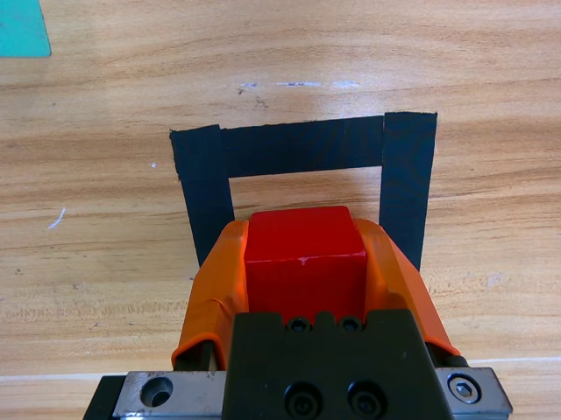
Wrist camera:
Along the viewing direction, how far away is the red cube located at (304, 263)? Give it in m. 0.111 metres
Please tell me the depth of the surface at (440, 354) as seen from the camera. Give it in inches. 3.3 inches
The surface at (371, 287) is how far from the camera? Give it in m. 0.109 metres
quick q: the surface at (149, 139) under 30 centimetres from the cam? Yes
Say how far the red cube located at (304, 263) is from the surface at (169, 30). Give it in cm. 9.4 centimetres
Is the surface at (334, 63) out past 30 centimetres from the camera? No
